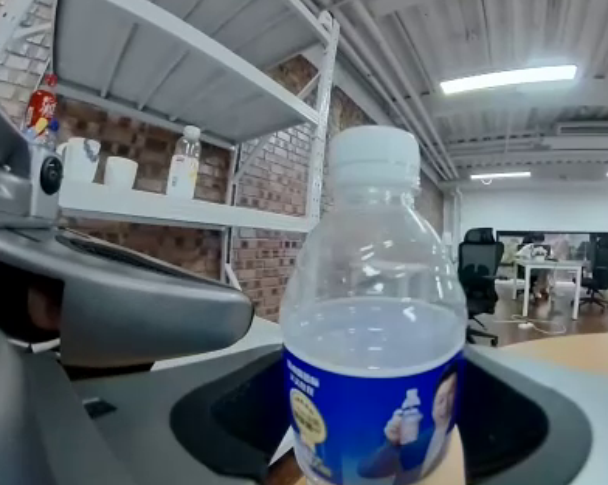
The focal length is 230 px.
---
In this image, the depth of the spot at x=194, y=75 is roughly 609 mm.
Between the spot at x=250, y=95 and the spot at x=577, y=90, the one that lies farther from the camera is the spot at x=577, y=90.
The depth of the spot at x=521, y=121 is 1997 mm.
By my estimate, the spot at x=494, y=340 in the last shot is 1473 mm from the camera.
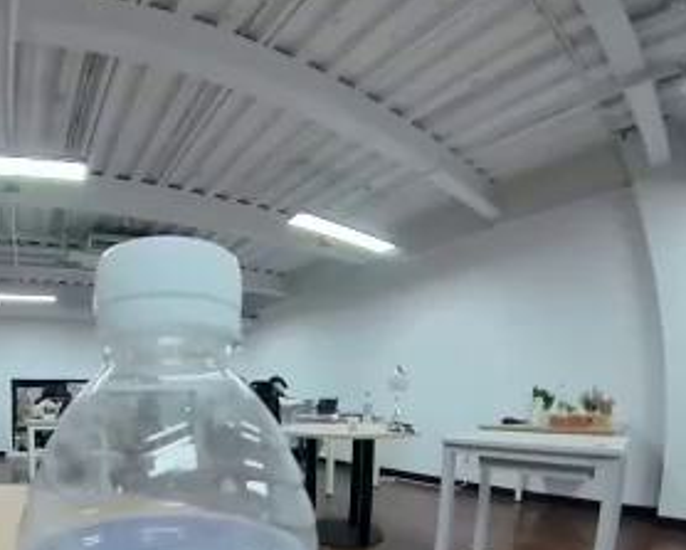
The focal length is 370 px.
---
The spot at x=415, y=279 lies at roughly 4207 mm from the camera.
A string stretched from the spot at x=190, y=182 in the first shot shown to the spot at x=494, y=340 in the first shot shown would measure 2282 mm.
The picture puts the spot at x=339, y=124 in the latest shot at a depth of 2471 mm.
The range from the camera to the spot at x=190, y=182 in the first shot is 543 mm.
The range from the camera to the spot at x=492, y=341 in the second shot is 3590 mm.
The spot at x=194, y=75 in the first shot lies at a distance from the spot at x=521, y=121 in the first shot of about 3672 mm.
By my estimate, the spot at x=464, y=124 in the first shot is 2554 mm from the camera.
